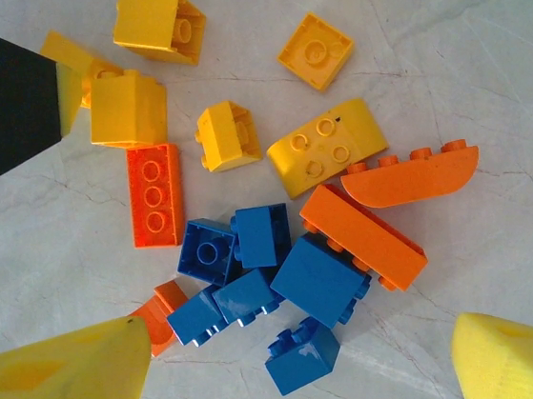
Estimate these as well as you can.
(1) To drag the blue brick seen at (302, 354) away from the yellow brick seen at (158, 25), should I pull it rightward in the picture?
Solution: Yes.
(2) Pushing it toward the image centre, which direction does the yellow brick seen at (158, 25) go: left or right?
Solution: Right.
(3) If the photo were rotated 90 degrees clockwise, which would be further right: the blue brick seen at (302, 354) or the yellow brick seen at (158, 25)?
Solution: The yellow brick.
(4) If someone viewed this photo upside down, would the blue brick seen at (302, 354) look higher than the yellow brick seen at (158, 25) to them?
Solution: Yes.
(5) If you pull the orange brick seen at (353, 229) toward the centre of the photo, on which side of it are you, left or right?
Solution: Left.
